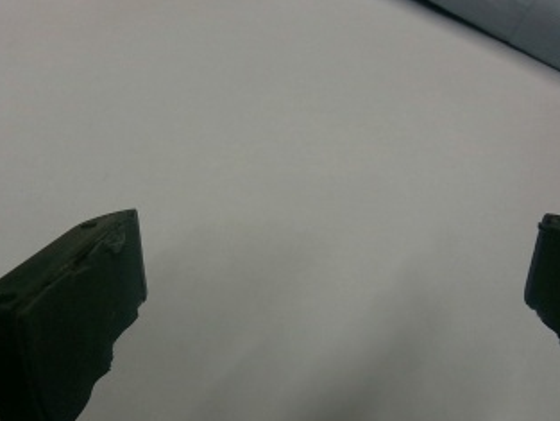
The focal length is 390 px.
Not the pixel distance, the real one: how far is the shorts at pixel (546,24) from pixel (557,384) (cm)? ~23.0 centimeters
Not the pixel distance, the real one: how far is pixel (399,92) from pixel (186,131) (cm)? ~12.6 centimeters
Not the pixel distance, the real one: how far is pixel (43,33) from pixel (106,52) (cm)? ~4.4 centimeters
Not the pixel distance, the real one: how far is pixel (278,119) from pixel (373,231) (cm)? ~8.1 centimeters
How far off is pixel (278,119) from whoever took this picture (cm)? 20.7 centimeters or so.
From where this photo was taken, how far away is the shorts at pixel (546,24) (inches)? Estimated at 9.7 inches.
